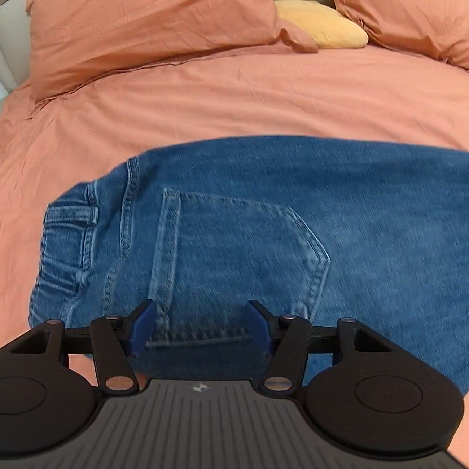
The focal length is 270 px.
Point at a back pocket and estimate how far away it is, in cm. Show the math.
Pixel: (223, 253)
Edges: (152, 266), (322, 290)
Size in the image = sqrt((322 - 152)**2 + (290 - 266)**2) = 172 px
Real size ~ 13.0 cm
Distance from the camera = focal length * real size / size in the image = 270 * 13.0 / 172 = 20.4 cm
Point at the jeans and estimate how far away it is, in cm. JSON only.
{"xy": [323, 230], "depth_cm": 20.4}
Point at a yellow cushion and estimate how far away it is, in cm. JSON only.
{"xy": [331, 38], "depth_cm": 37.3}
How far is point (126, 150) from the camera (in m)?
0.323
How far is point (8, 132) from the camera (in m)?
0.485
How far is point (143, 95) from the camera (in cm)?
39.3
